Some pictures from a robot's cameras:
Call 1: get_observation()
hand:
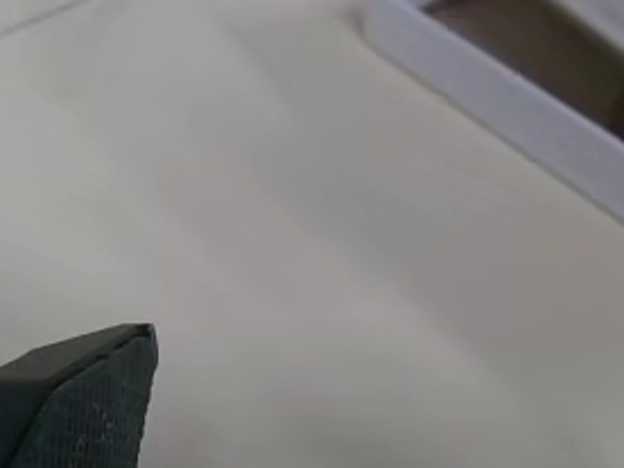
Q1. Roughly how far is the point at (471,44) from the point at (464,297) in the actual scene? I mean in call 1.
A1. approx. 8.4 cm

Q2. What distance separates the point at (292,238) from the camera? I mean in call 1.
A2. approx. 22.2 cm

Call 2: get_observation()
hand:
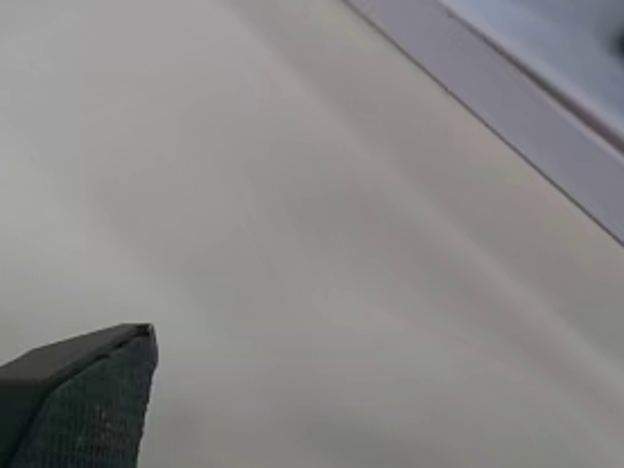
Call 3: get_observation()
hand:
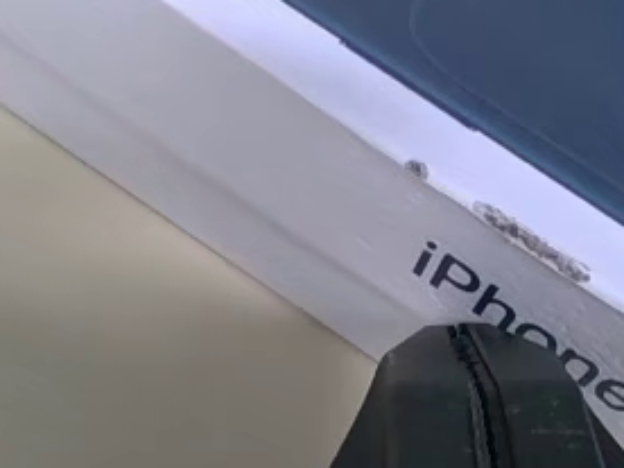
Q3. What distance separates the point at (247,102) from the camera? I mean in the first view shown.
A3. approx. 26.2 cm

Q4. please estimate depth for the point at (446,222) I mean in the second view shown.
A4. approx. 21.4 cm

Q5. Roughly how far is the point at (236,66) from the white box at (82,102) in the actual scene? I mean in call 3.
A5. approx. 3.4 cm

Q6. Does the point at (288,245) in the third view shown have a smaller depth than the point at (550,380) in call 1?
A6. yep

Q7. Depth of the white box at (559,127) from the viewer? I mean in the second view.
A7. approx. 22.3 cm

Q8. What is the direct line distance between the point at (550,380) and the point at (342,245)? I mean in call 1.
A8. approx. 6.1 cm

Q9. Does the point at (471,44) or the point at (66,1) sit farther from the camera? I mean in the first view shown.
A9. the point at (66,1)

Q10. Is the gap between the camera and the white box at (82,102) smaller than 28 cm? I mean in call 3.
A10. yep

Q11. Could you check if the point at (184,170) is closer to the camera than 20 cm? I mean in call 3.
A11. yep

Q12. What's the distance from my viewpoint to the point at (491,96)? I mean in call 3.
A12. approx. 9.4 cm

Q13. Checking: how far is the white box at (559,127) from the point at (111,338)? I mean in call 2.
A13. approx. 15.6 cm

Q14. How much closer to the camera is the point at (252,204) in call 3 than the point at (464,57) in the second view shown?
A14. 13.3 cm

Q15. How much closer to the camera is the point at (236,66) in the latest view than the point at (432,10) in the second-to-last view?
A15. 15.4 cm

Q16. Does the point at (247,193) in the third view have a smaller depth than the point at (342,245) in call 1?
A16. yep

